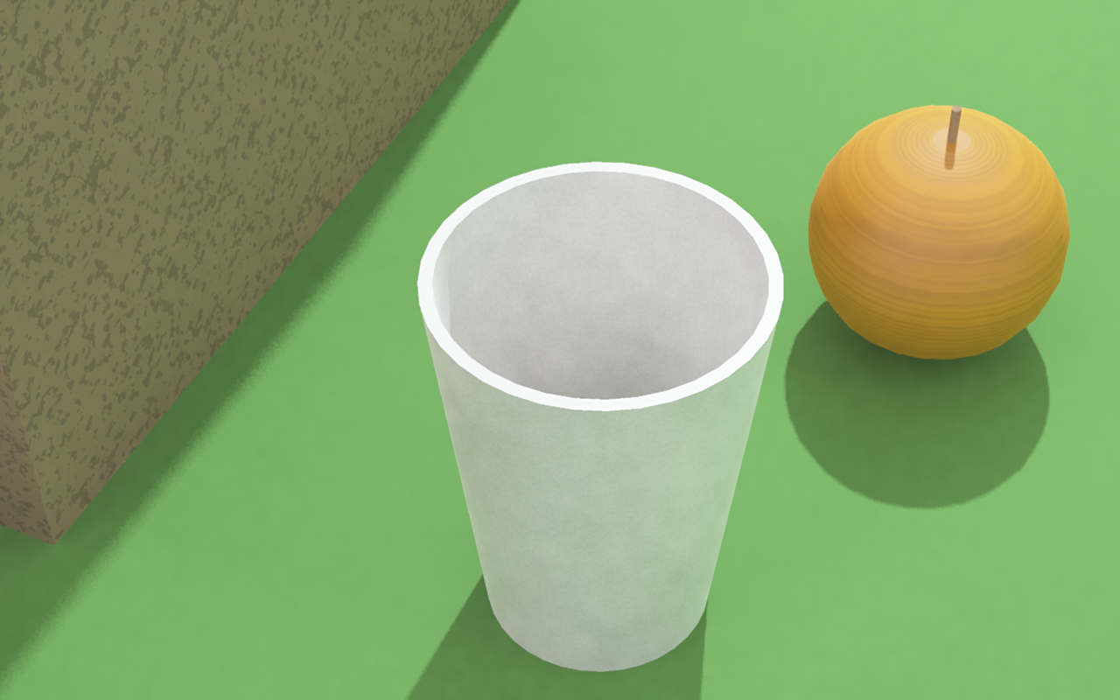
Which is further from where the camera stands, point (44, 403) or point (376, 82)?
point (376, 82)

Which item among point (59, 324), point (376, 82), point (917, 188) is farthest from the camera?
point (376, 82)

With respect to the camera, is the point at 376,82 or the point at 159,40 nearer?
the point at 159,40

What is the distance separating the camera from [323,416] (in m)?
0.560

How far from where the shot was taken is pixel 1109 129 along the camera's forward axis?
25.33 inches

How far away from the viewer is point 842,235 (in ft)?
1.783

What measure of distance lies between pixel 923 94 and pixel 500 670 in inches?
9.93

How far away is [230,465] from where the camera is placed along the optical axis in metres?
0.548

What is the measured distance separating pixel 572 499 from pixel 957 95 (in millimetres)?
265

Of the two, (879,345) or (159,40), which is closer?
(159,40)

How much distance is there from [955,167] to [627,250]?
9.9cm

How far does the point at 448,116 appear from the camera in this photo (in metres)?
0.650

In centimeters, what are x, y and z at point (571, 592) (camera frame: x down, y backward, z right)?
(5.4, -47.5, 0.3)

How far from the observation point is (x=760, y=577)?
0.520 meters

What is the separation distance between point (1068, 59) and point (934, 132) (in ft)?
0.475

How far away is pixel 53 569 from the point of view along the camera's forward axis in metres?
0.524

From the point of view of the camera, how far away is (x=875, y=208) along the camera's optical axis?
1.761ft

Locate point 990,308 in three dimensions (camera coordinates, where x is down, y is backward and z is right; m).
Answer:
(-0.010, -0.537, 0.109)

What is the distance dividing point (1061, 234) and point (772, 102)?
0.442 feet

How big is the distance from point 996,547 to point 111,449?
8.80 inches

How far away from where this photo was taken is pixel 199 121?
0.532 metres

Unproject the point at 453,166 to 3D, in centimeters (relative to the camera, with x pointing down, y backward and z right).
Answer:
(-5.4, -63.3, -3.2)

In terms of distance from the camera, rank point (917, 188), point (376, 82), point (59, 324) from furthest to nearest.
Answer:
1. point (376, 82)
2. point (917, 188)
3. point (59, 324)
